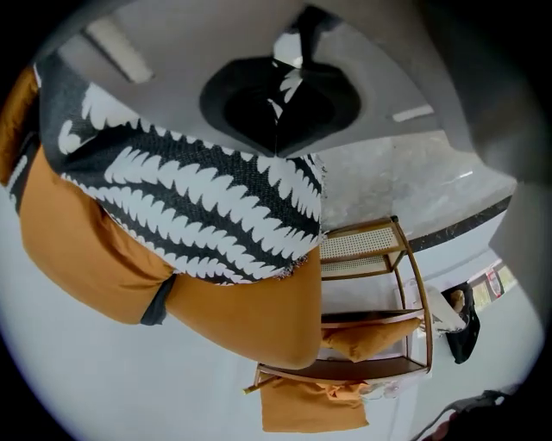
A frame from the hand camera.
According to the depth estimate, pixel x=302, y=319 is 17.9cm from the camera.
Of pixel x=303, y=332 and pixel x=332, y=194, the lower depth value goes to pixel x=303, y=332.
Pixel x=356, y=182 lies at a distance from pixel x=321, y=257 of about 38.0cm.
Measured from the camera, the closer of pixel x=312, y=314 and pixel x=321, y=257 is pixel x=312, y=314.
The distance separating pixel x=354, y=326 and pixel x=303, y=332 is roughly 34.5cm.
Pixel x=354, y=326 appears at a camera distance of 33.6cm.
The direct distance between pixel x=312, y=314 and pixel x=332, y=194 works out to 45.8cm.
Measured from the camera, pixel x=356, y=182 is 44.7cm away.
